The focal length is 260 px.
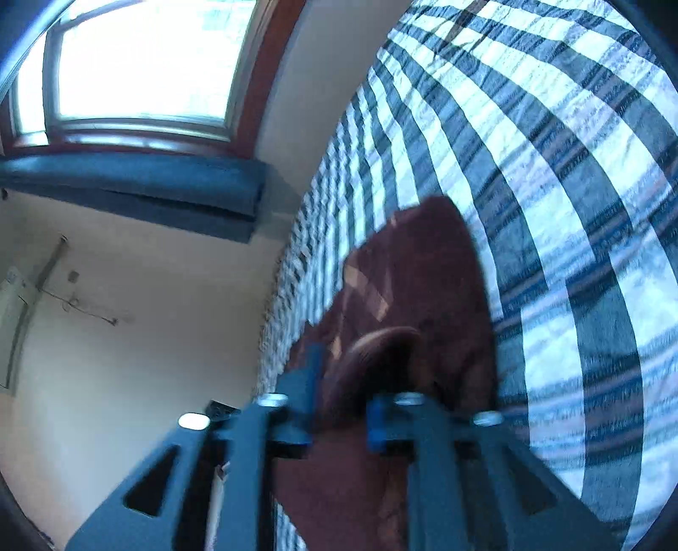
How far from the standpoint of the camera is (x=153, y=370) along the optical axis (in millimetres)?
1019

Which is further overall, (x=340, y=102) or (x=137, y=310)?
(x=137, y=310)

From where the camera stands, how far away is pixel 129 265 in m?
1.093

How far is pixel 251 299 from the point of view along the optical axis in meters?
1.370

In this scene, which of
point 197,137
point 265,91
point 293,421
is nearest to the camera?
point 293,421

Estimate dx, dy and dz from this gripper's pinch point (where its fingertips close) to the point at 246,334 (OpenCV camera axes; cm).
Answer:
(-51.1, 24.2, 115.4)

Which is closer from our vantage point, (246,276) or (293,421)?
(293,421)

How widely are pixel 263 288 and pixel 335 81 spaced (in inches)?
40.70

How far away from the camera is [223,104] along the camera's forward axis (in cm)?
64.6

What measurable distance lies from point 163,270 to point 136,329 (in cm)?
36.9

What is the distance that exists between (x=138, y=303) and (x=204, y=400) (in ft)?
2.149

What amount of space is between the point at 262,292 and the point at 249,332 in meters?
0.226

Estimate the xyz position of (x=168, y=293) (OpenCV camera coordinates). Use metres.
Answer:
(-0.975, 0.070, 1.208)

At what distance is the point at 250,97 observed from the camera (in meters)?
0.551

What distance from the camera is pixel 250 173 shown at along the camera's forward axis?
0.698m

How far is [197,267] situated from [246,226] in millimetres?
542

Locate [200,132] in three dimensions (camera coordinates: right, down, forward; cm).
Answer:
(-48.4, -50.5, 67.5)

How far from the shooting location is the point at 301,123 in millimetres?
622

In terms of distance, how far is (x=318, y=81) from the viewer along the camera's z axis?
0.512 m

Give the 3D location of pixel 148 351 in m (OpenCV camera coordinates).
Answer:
(-1.032, 0.372, 1.046)

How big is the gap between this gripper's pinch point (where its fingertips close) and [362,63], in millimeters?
656

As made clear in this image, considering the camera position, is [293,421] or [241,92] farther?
[241,92]

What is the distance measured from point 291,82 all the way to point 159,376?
139.3cm

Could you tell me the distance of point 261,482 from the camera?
0.151 ft

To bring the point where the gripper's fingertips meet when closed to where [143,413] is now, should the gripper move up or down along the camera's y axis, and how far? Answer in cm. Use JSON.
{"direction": "down", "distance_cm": 63.1}

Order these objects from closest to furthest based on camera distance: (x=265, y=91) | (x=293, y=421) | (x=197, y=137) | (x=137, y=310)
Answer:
(x=293, y=421), (x=265, y=91), (x=197, y=137), (x=137, y=310)

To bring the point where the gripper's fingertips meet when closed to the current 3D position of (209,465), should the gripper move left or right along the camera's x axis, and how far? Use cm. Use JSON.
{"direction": "left", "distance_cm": 4.2}
